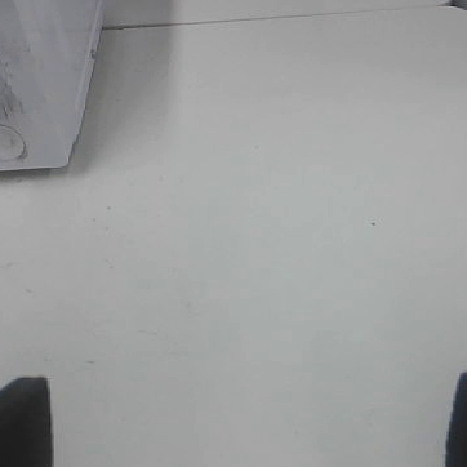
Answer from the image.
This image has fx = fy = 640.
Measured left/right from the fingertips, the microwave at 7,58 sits 0.16 m to the left.
